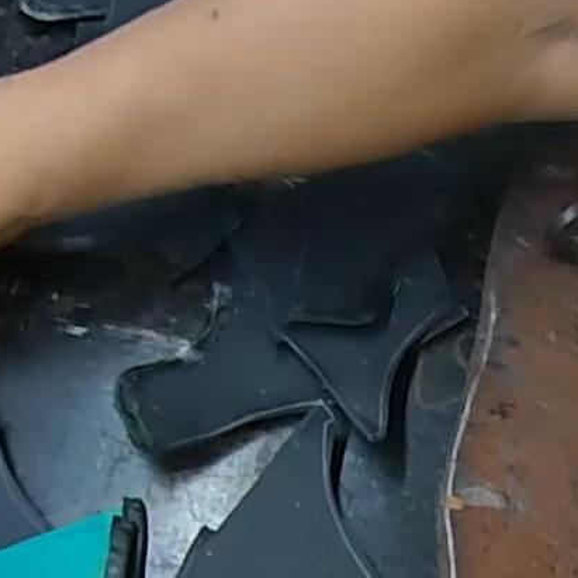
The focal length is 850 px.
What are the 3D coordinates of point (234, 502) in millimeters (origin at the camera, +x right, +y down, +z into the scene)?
(-21, 83, 331)

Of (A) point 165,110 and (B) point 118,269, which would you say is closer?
(A) point 165,110

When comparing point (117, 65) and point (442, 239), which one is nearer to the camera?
point (117, 65)

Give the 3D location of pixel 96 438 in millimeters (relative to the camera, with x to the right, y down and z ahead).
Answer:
(-77, 61, 352)

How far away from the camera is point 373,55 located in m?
0.286

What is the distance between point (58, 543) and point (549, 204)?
24.1 cm

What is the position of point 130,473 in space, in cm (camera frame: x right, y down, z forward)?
(-6.2, 7.3, 34.2)

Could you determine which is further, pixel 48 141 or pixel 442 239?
pixel 442 239

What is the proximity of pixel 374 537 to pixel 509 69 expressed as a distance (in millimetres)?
178

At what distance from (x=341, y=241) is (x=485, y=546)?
0.150 metres

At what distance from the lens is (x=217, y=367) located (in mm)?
351

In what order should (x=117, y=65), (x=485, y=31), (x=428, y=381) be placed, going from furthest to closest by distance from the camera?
(x=428, y=381), (x=117, y=65), (x=485, y=31)

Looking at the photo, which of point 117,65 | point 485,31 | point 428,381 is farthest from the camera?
point 428,381

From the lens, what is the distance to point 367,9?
0.282m

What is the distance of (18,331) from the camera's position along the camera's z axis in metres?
0.378

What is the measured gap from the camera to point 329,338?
1.134ft

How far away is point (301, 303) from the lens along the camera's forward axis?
34.8 cm

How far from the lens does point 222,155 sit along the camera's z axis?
1.020ft

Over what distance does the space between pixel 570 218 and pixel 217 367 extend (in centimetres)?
15.3

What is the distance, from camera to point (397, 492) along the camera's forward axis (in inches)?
12.91

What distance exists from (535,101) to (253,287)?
141mm

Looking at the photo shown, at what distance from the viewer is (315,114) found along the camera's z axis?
299mm

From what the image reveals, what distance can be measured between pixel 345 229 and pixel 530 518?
0.500ft
